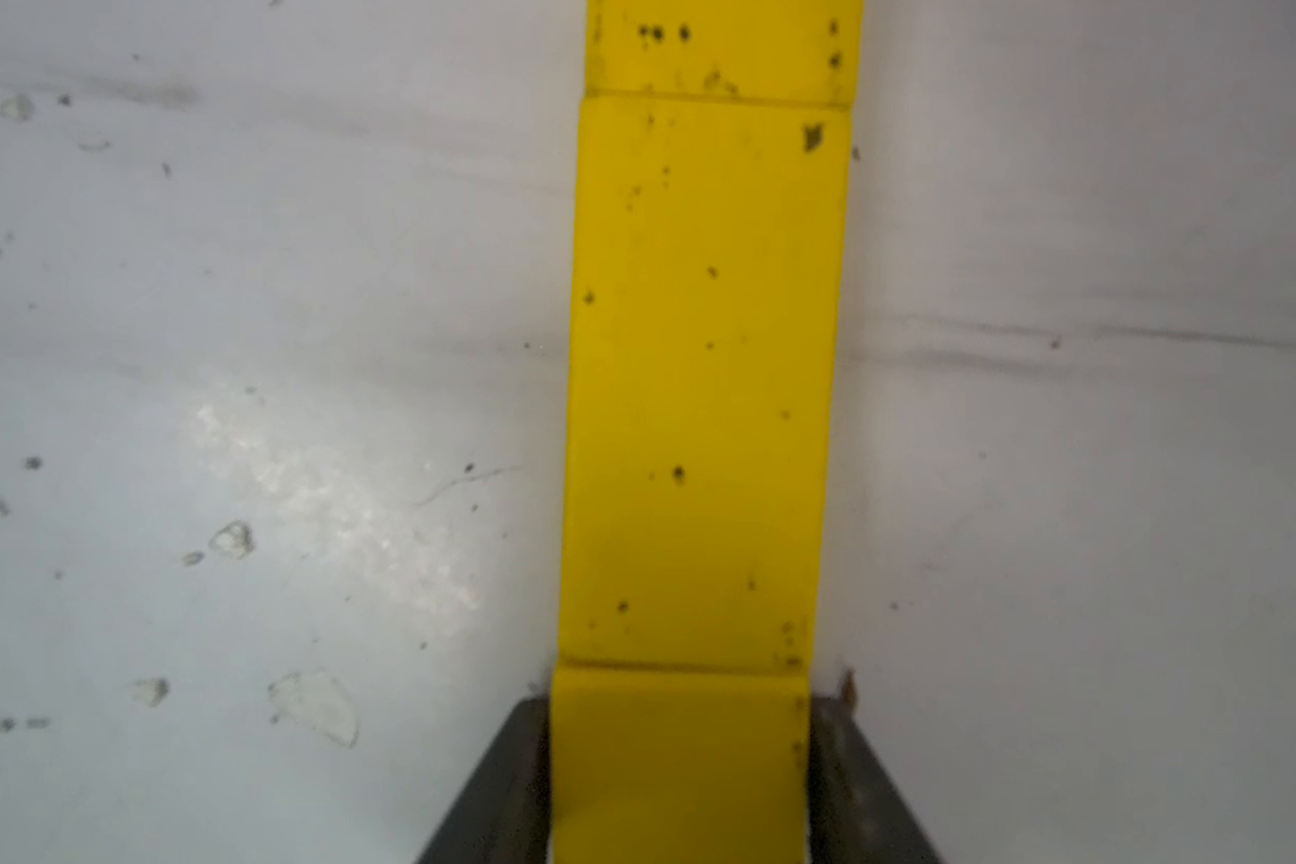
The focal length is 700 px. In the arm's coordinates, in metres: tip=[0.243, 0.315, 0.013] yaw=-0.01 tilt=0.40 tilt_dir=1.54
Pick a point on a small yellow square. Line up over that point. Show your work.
Small yellow square: at (677, 799)
Going straight down, the gripper lands at: (678, 749)
Offset right in the picture ≈ 0.000 m
Offset up in the picture ≈ 0.002 m
Picture right, in the arm's axes = (cos(yaw), sin(yaw)) = (cos(-0.01), sin(-0.01)) = (1.000, -0.010)
Picture up, in the arm's axes = (-sin(yaw), cos(yaw)) = (0.010, 1.000)
Move = offset right × picture right + offset up × picture up = 0.000 × (1.000, -0.010) + 0.002 × (0.010, 1.000) = (0.000, 0.002) m
Goal = tip + move = (0.243, 0.315) + (0.000, 0.002) = (0.243, 0.317) m
Length of the move = √(0.000² + 0.002²) = 0.002 m
Already lined up (within 0.02 m)? 0.002 < 0.02, so yes
